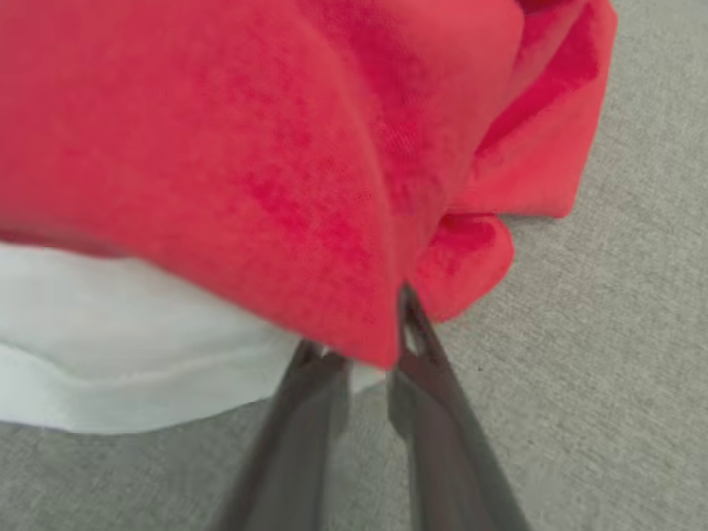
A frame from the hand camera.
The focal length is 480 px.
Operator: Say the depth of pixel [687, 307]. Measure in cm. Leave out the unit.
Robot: 13
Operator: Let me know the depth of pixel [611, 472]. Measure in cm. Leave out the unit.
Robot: 11
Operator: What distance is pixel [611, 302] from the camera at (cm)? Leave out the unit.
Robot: 13
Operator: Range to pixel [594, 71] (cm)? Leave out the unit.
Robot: 10
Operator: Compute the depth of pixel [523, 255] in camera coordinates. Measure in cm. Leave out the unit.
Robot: 13
